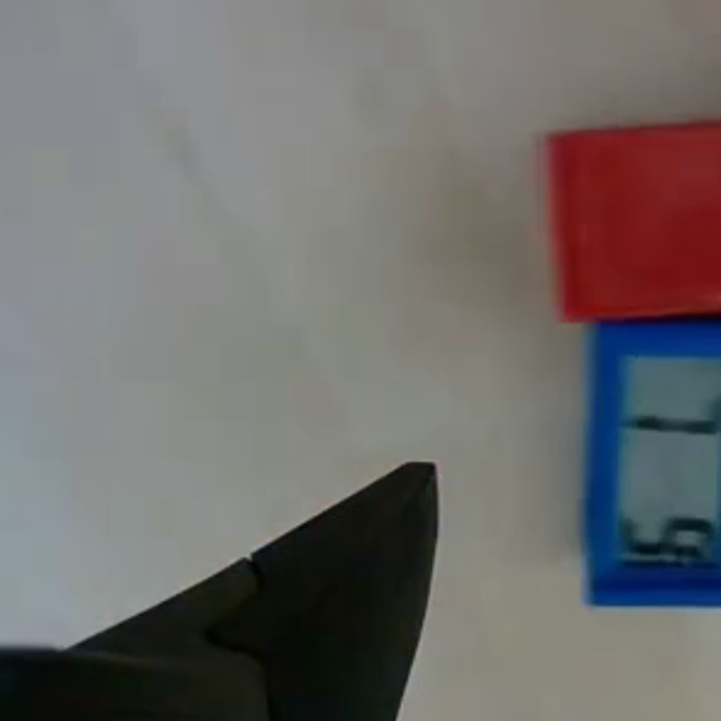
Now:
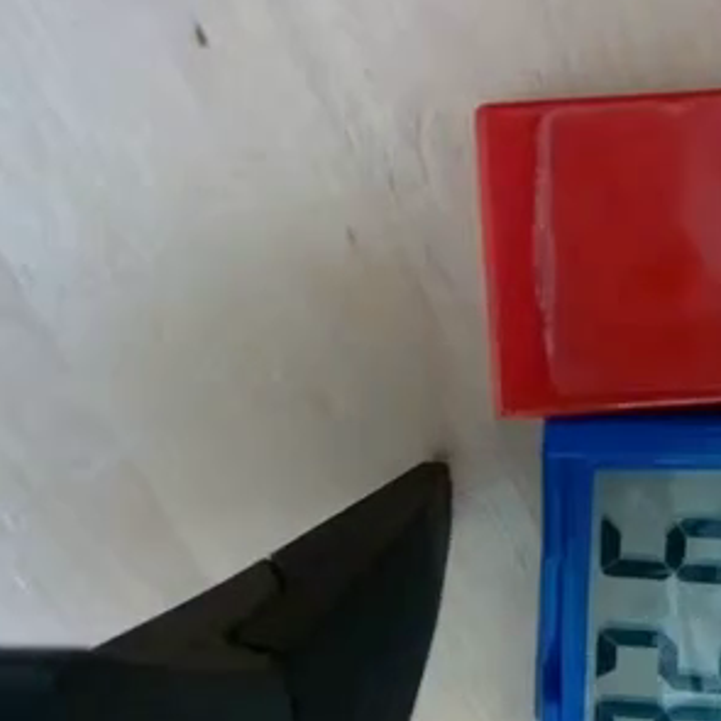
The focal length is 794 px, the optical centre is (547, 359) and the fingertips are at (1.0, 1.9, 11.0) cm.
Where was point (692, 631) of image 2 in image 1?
[685, 468]
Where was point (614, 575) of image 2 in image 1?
[635, 429]
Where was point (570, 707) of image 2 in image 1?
[605, 520]
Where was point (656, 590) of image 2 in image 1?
[661, 439]
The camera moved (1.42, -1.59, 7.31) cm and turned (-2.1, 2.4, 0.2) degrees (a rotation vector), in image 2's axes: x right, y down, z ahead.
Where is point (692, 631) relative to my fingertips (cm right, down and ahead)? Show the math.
Same point in image 1: (685, 468)
Lens distortion: small
Corrected for the turn = (685, 468) rotated by (2.1, -2.4, -0.2) degrees = (651, 437)
Shift in y = 437 - 631 = -194 px
Pixels from centre = 437 - 359 = 78 px
Depth = (focal length × move down - pixels from centre × move ahead) / shift = (794 × (-1.59) - 78 × 7.31) / (-194) = (-1262.46 - 570.18) / (-194) = -1832.64 / (-194) = 9.4 cm
Right of the camera = (x - centre x) × depth / focal length = (692 - 547) × 9.4 / 794 = 1.7 cm
Down from the camera = (y - centre y) × depth / focal length = (631 - 359) × 9.4 / 794 = 3.2 cm
Offset = (right, down, depth) - fingertips = (1.7, 3.2, 9.4) - (1.0, 1.9, 11.0) = (0.7, 1.3, -1.6) cm
Between the fingers? yes
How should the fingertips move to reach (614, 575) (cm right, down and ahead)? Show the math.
Same point in image 1: (635, 429)
Lens distortion: small
Corrected for the turn = (635, 429) rotated by (2.1, -2.4, -0.2) degrees = (601, 399)
Shift in y = 399 - 575 = -176 px
Pixels from centre = 399 - 359 = 40 px
Depth = (focal length × move down - pixels from centre × move ahead) / shift = (794 × (-1.59) - 40 × 7.31) / (-176) = (-1262.46 - 292.4) / (-176) = -1554.86 / (-176) = 8.8 cm
Right of the camera = (x - centre x) × depth / focal length = (614 - 547) × 8.8 / 794 = 0.7 cm
Down from the camera = (y - centre y) × depth / focal length = (575 - 359) × 8.8 / 794 = 2.4 cm
Offset = (right, down, depth) - fingertips = (0.7, 2.4, 8.8) - (1.0, 1.9, 11.0) = (-0.3, 0.5, -2.2) cm
Between the fingers? yes
